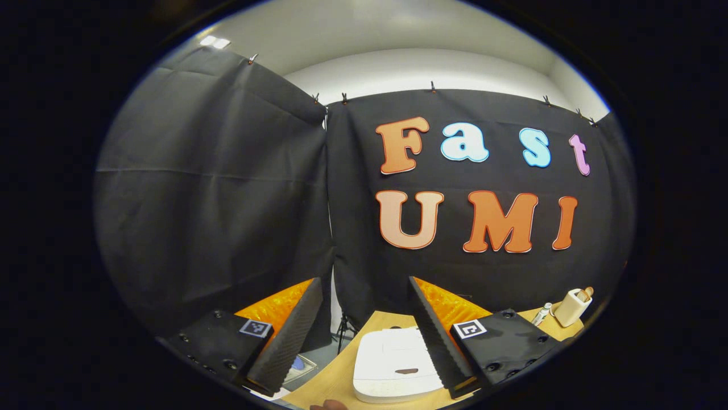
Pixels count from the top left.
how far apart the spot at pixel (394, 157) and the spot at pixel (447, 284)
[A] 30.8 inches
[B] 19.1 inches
[A]
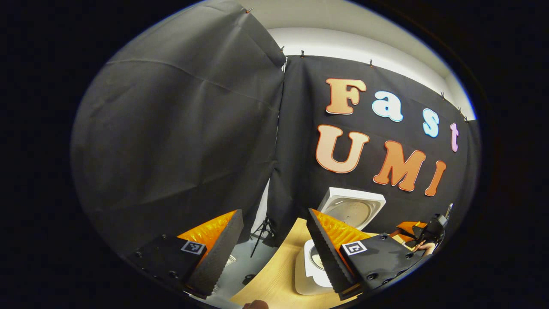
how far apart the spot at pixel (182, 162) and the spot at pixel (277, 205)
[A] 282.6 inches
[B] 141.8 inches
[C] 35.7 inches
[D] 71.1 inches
[C]
